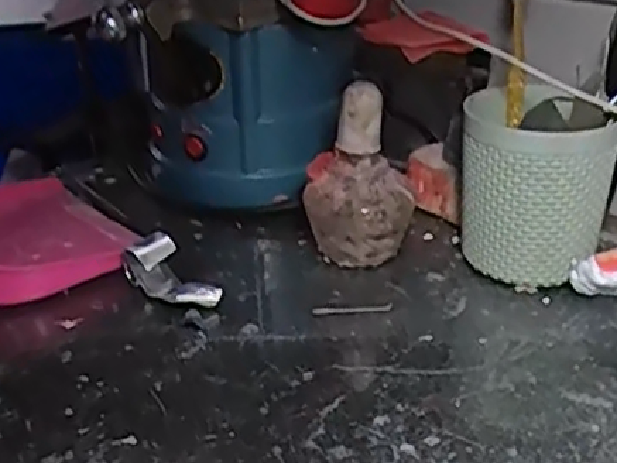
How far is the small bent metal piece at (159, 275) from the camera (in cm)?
52.1
